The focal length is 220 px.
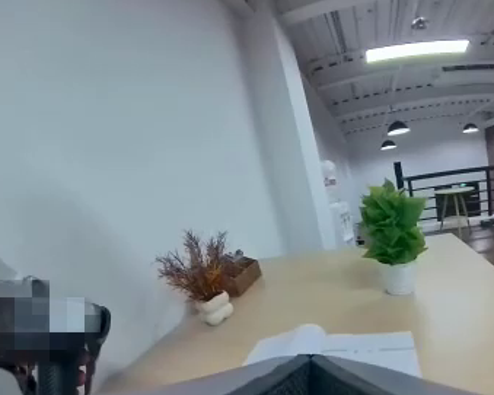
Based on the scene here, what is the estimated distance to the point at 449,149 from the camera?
12.732 ft

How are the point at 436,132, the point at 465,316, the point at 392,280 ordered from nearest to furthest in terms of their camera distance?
the point at 465,316, the point at 392,280, the point at 436,132

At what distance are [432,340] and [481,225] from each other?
3889mm

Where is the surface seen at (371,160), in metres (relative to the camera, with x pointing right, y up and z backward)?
(2.873, 0.980, -4.704)

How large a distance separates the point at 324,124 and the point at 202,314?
4.181 m

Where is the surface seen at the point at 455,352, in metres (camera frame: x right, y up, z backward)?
(0.325, -0.241, -0.190)

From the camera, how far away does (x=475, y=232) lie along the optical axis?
6.933 feet

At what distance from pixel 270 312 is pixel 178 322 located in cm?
34.0

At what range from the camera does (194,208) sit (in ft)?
3.050

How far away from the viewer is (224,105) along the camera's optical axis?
130.4 cm

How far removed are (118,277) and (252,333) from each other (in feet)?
1.350

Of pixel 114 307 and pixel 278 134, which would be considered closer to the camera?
pixel 114 307

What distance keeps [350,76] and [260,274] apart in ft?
11.774

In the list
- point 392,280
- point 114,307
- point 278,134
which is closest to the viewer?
point 392,280

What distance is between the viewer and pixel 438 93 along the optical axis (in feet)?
11.360

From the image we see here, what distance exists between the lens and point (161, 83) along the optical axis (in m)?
0.917

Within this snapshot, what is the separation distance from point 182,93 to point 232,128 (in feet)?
1.213

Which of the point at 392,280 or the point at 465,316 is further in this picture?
the point at 392,280

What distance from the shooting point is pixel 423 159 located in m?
4.162

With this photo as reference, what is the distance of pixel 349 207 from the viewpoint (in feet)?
7.459

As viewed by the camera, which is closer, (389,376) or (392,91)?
(389,376)

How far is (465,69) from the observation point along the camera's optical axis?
239.2cm

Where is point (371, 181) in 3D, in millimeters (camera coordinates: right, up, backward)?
(2851, 482, -4690)
